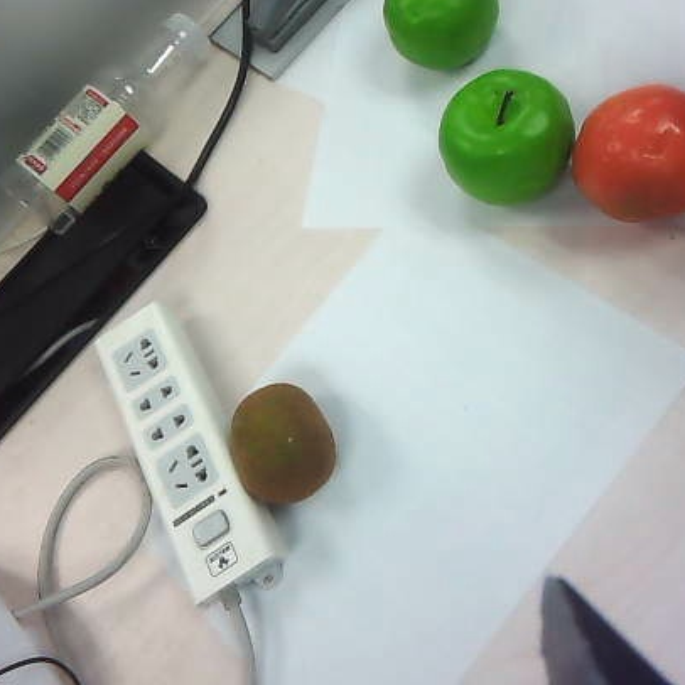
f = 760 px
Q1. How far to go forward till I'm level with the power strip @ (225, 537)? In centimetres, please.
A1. Approx. 25.2 cm.

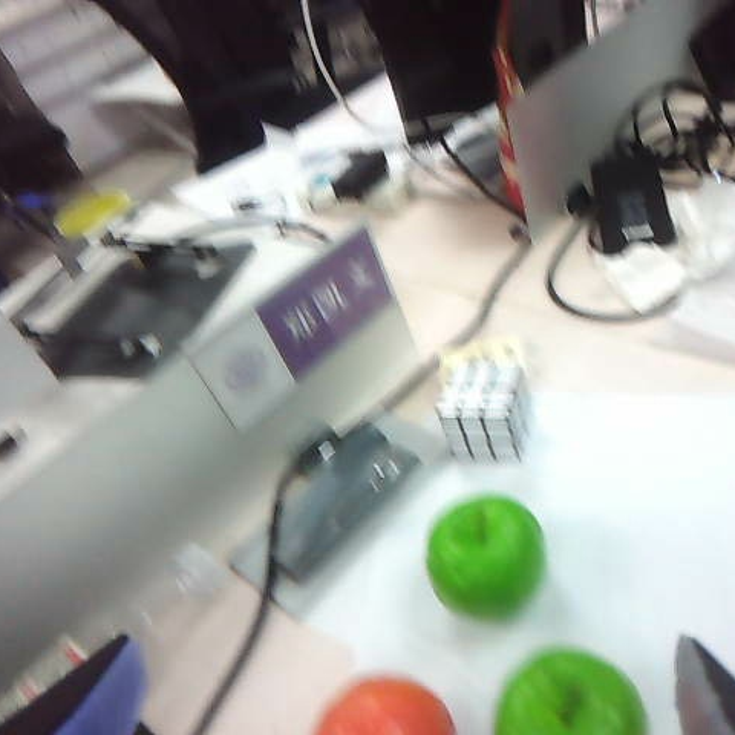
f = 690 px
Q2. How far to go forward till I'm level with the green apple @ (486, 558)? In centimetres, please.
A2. Approx. 25.0 cm.

